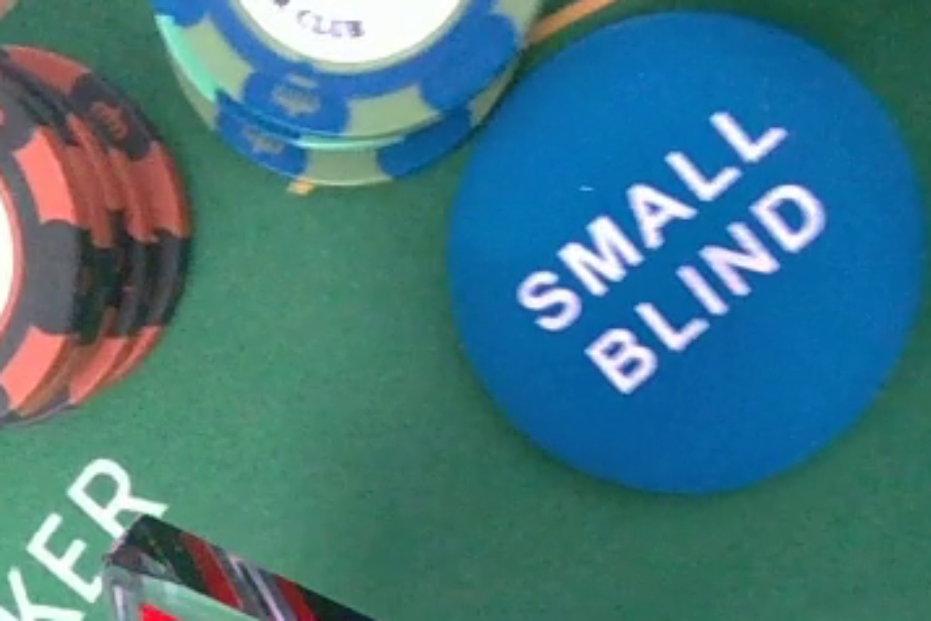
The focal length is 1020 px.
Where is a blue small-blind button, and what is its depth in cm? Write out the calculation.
Location: (687, 254)
Edge pixels: (687, 11), (687, 491)
Apparent size = 491 - 11 = 480 px
Actual size ~ 4.9 cm
Distance from the camera = focal length * actual size / apparent size = 1020 * 4.9 / 480 = 10.4 cm
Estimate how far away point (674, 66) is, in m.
0.10
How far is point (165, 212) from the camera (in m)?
0.11
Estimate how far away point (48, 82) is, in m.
0.11
